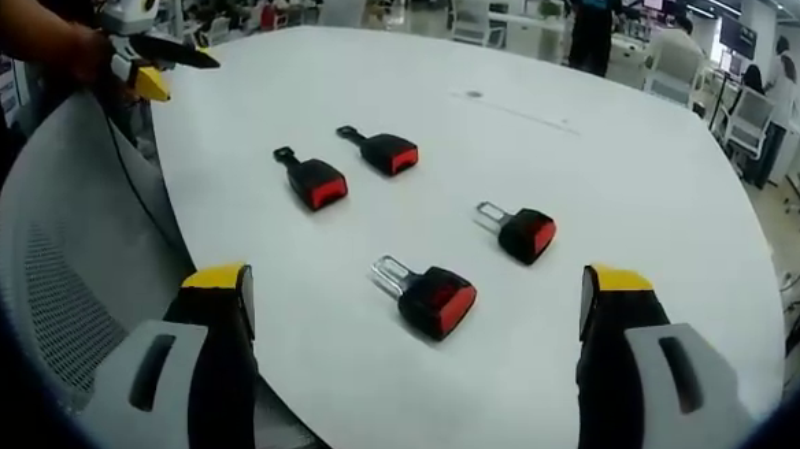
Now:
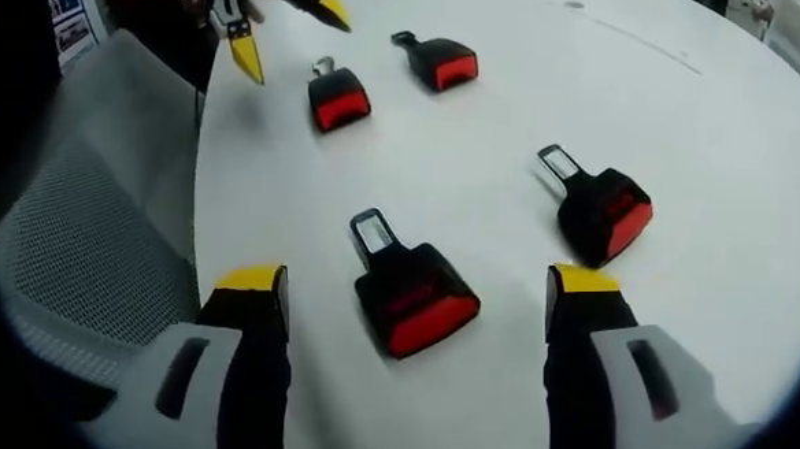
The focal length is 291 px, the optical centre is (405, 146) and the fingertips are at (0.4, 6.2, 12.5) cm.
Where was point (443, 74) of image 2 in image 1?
[396, 163]
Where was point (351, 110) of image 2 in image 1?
[334, 192]
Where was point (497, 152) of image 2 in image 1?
[446, 211]
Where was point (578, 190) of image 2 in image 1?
[506, 225]
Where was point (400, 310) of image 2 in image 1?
[437, 303]
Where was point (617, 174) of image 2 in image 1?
[528, 211]
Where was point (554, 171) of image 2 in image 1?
[488, 217]
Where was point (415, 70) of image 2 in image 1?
[368, 159]
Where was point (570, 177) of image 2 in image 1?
[500, 218]
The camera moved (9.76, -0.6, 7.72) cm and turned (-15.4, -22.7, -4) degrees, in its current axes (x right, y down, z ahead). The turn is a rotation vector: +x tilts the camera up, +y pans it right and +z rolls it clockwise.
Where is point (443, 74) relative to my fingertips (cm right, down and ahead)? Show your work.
Match in image 1: (396, 163)
Lens distortion: small
Corrected for the turn = (396, 163) rotated by (15.4, 22.7, 4) degrees = (520, 85)
Shift in x = 520 - 443 = 77 px
Pixels from centre = 520 - 405 = 115 px
Depth = (focal length * move right - pixels from centre * move ahead) / shift = (291 * 9.76 - 115 * 7.72) / 77 = (2840.16 - 887.8) / 77 = 1952.36 / 77 = 25.4 cm
Right of the camera = (x - centre x) * depth / focal length = (443 - 405) * 25.4 / 291 = 3.3 cm
Down from the camera = (y - centre y) * depth / focal length = (74 - 146) * 25.4 / 291 = -6.3 cm
Offset = (right, down, depth) - fingertips = (3.3, -6.3, 25.4) - (0.4, 6.2, 12.5) = (2.9, -12.5, 12.9) cm
Would the fingertips close on that exact spot? no
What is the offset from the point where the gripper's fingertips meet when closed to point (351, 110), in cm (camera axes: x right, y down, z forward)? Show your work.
Match in image 1: (334, 192)
Lens distortion: small
Corrected for the turn = (334, 192) rotated by (15.4, 22.7, 4) degrees = (451, 111)
Shift in x = 451 - 351 = 100 px
Pixels from centre = 451 - 405 = 46 px
Depth = (focal length * move right - pixels from centre * move ahead) / shift = (291 * 9.76 - 46 * 7.72) / 100 = (2840.16 - 355.12) / 100 = 2485.04 / 100 = 24.9 cm
Right of the camera = (x - centre x) * depth / focal length = (351 - 405) * 24.9 / 291 = -4.6 cm
Down from the camera = (y - centre y) * depth / focal length = (110 - 146) * 24.9 / 291 = -3.1 cm
Offset = (right, down, depth) - fingertips = (-4.6, -3.1, 24.9) - (0.4, 6.2, 12.5) = (-5.0, -9.3, 12.4) cm
Would the fingertips close on that exact spot? no
